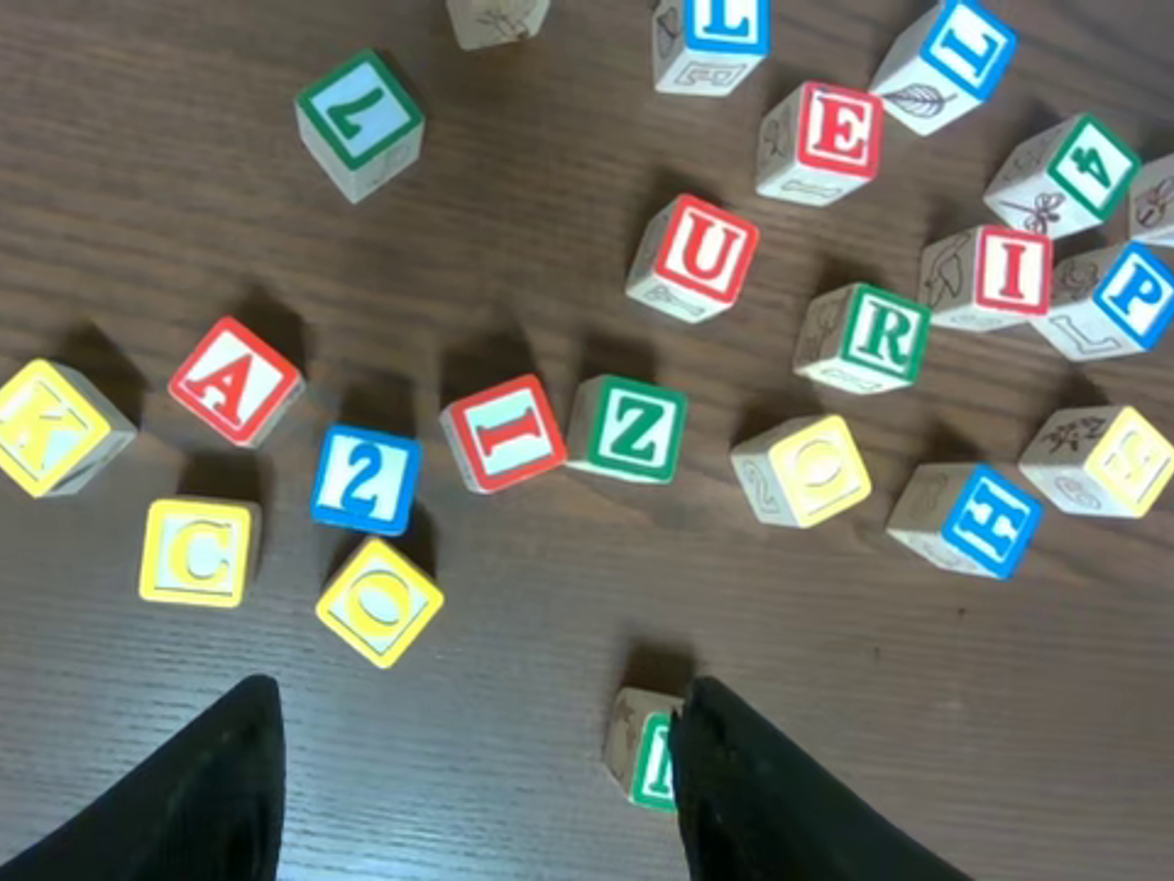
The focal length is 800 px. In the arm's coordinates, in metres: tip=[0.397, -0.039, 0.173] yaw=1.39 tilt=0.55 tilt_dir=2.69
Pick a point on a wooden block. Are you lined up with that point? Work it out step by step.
Wooden block: at (1099, 461)
Going straight down, the gripper lands at: (390, 584)
Error right in the image ≈ 0.250 m
Error up in the image ≈ 0.041 m
Image right, in the arm's axes = (cos(yaw), sin(yaw)) = (cos(1.39), sin(1.39)) = (0.180, 0.984)
Image up, in the arm's axes = (-sin(yaw), cos(yaw)) = (-0.984, 0.180)
Move = error right · image right + error up · image up = 0.250 · (0.180, 0.984) + 0.041 · (-0.984, 0.180) = (0.005, 0.253) m
Goal = tip + move = (0.397, -0.039) + (0.005, 0.253) = (0.402, 0.214) m
Distance to move = √(0.005² + 0.253²) = 0.253 m
Lined up (within 0.02 m)? 0.253 ≥ 0.02, so no
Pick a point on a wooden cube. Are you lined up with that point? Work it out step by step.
Wooden cube: at (801, 473)
Going straight down, the gripper lands at: (390, 584)
Error right in the image ≈ 0.135 m
Error up in the image ≈ 0.035 m
Image right, in the arm's axes = (cos(yaw), sin(yaw)) = (cos(1.39), sin(1.39)) = (0.180, 0.984)
Image up, in the arm's axes = (-sin(yaw), cos(yaw)) = (-0.984, 0.180)
Move = error right · image right + error up · image up = 0.135 · (0.180, 0.984) + 0.035 · (-0.984, 0.180) = (-0.010, 0.139) m
Goal = tip + move = (0.397, -0.039) + (-0.010, 0.139) = (0.387, 0.100) m
Distance to move = √((-0.010)² + 0.139²) = 0.139 m
Lined up (within 0.02 m)? 0.139 ≥ 0.02, so no
